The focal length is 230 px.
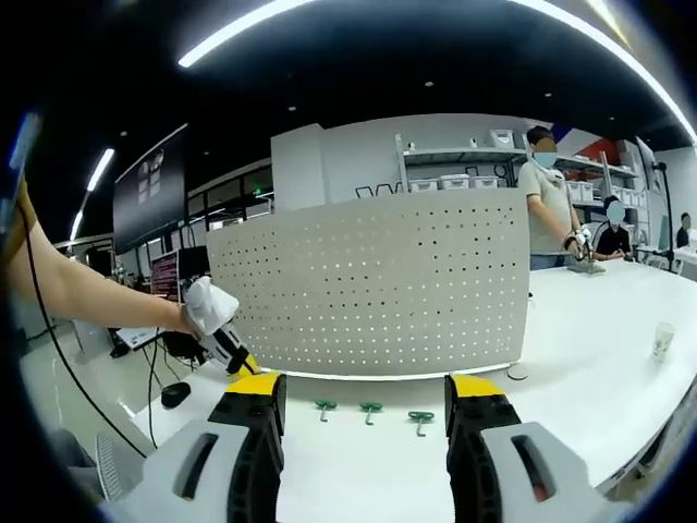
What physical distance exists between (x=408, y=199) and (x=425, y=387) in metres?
0.360

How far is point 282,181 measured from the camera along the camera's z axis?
280.1 centimetres

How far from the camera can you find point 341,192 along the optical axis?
2.909 meters

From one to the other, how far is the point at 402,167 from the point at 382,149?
842 millimetres

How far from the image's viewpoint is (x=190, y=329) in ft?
0.885

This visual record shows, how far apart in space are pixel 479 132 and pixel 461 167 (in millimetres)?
635

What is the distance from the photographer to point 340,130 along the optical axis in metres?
2.769

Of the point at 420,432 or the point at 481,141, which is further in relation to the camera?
the point at 481,141

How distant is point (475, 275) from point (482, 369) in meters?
0.215

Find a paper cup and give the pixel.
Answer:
(662, 340)

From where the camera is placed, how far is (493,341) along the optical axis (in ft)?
1.298

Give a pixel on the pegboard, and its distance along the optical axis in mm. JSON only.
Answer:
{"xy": [381, 289], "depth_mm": 420}

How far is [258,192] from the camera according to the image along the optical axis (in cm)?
361.1

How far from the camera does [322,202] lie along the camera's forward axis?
274.6 cm

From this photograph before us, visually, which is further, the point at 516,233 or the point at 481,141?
the point at 481,141

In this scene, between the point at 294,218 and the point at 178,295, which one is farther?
the point at 178,295

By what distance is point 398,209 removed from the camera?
385 millimetres

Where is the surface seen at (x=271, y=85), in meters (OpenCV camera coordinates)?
(-0.921, -1.880, 1.671)

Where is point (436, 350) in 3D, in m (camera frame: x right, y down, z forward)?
(0.149, 0.163, 0.421)
